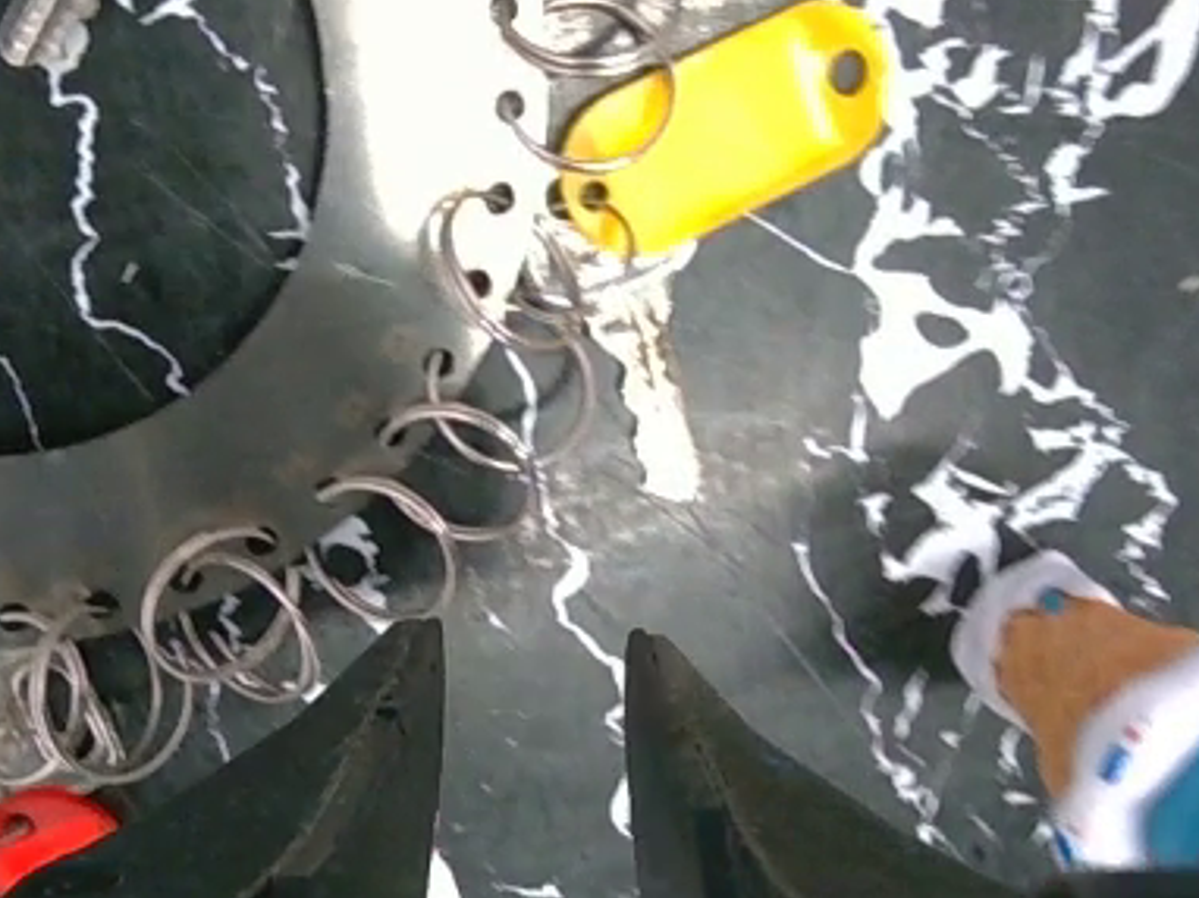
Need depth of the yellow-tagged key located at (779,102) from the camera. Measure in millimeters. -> approx. 161 mm
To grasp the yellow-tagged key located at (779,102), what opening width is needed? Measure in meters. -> approx. 0.02 m
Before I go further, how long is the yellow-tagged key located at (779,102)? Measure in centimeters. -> approx. 5 cm
